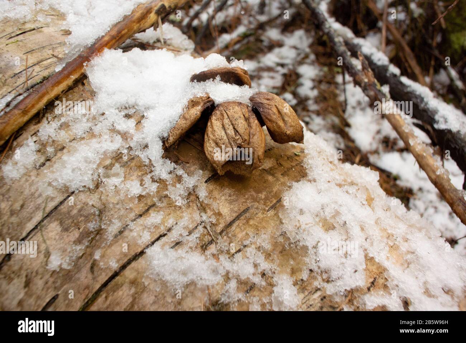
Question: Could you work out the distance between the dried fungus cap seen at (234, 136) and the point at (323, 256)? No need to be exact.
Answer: 0.08 m.

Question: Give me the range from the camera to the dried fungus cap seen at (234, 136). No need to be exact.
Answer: 0.19 m.

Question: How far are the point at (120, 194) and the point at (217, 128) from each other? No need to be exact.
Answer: 0.07 m.

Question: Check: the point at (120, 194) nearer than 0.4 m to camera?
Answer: Yes.

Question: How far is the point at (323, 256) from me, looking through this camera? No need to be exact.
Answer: 0.19 m.

